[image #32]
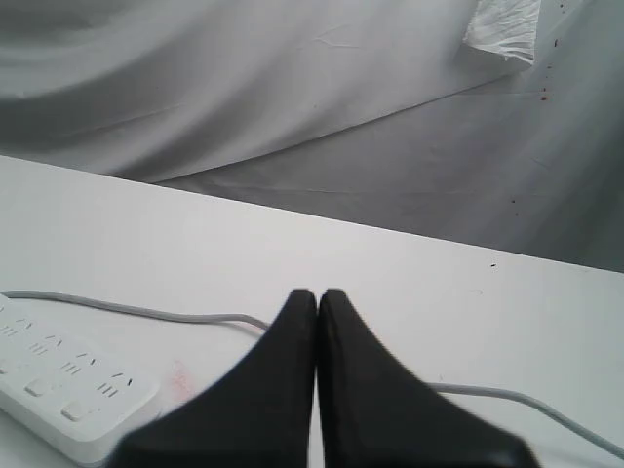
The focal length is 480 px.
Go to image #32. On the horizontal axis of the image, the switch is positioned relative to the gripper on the left.
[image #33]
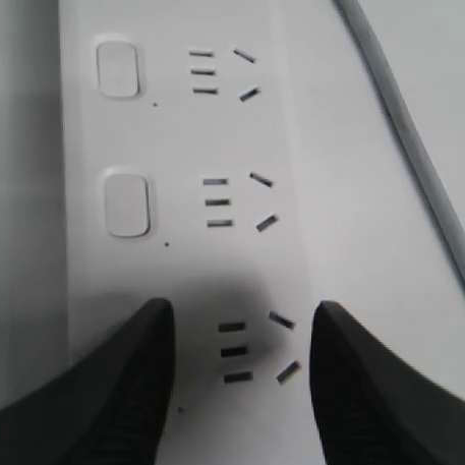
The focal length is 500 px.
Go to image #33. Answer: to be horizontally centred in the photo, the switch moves right.
